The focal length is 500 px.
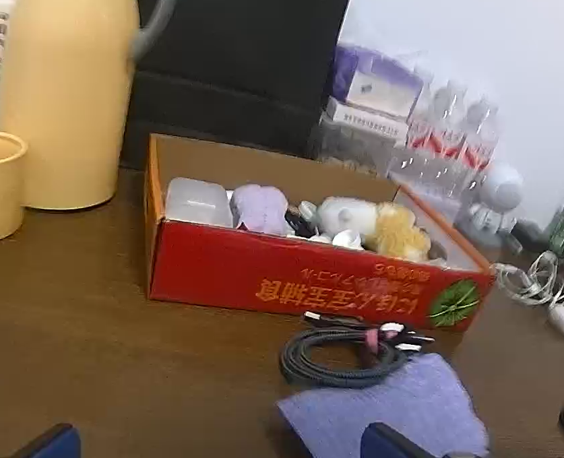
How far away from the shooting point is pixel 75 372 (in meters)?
0.29

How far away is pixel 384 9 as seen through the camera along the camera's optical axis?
0.68m

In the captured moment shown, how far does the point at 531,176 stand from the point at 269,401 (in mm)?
720

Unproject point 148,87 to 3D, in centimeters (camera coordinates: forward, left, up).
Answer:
(58.6, 15.8, 17.7)

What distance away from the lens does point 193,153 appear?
55.5 cm

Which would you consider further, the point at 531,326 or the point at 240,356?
the point at 531,326

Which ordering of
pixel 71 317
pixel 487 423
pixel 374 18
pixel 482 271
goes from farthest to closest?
1. pixel 374 18
2. pixel 482 271
3. pixel 487 423
4. pixel 71 317

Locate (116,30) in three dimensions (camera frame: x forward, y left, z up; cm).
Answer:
(42.0, 14.4, 18.7)

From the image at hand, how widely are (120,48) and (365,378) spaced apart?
0.35 meters

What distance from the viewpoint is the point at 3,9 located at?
17.69 inches

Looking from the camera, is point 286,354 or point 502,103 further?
point 502,103

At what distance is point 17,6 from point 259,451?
0.43 m

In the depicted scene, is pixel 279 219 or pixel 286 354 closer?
pixel 286 354

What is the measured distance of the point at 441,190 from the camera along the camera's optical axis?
0.73 m

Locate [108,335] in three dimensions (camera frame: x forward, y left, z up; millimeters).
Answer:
(333, 122, -73)

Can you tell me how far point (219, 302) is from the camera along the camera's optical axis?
1.294 ft

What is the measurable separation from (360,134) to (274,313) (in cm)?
29.3

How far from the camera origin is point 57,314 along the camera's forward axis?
0.34 m

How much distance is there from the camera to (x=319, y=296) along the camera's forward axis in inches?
16.34

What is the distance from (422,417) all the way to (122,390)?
19.6 centimetres

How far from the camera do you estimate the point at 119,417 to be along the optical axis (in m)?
0.27

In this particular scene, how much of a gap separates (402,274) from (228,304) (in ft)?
0.49

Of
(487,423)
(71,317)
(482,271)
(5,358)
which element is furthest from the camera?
(482,271)
